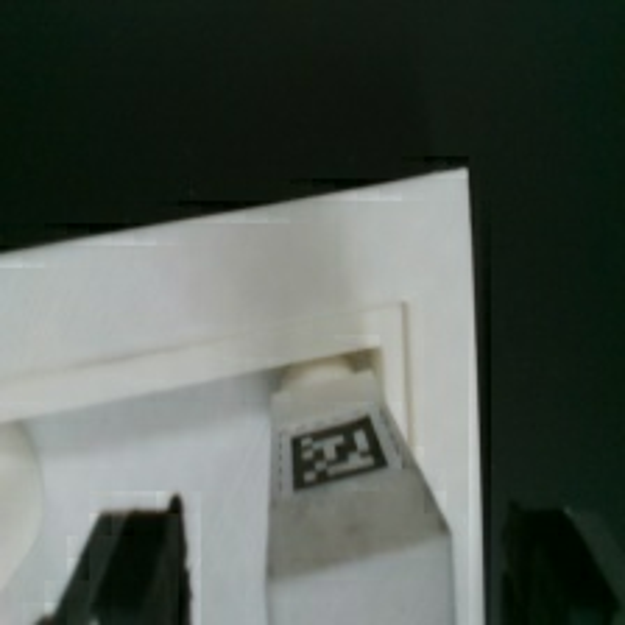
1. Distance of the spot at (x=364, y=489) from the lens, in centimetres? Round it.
Looks like 9 centimeters.
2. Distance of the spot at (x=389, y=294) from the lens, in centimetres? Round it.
Looks like 13 centimeters.
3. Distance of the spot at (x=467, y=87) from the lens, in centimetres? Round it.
Looks like 16 centimeters.
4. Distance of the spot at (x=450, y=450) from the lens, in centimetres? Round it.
Looks like 14 centimeters.
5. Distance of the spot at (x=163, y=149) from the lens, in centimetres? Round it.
Looks like 15 centimeters.
